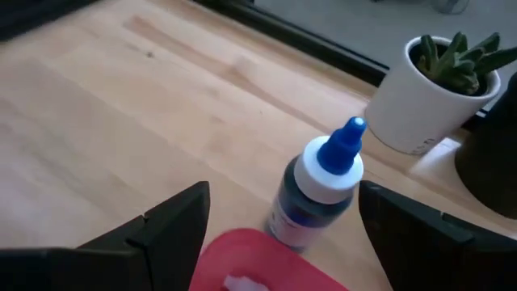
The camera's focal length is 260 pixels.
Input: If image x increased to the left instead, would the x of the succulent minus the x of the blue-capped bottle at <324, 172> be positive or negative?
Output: negative
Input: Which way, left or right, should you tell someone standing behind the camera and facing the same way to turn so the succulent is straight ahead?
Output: right
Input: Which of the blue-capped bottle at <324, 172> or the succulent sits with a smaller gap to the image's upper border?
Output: the succulent
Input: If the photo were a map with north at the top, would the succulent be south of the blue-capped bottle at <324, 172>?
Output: no
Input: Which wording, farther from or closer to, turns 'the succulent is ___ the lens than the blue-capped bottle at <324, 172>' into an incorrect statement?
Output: closer to
